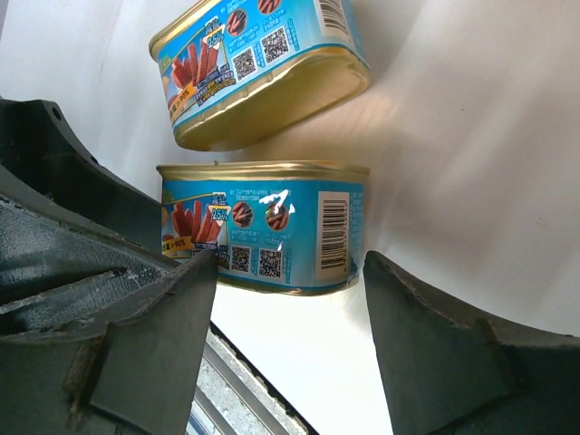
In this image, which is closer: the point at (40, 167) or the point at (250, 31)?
the point at (250, 31)
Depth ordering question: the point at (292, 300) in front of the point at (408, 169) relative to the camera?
no
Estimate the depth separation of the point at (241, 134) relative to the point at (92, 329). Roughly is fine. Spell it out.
eleven centimetres
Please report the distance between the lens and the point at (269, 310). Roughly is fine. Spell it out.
twenty centimetres
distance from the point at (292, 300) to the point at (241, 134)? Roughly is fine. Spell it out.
nine centimetres
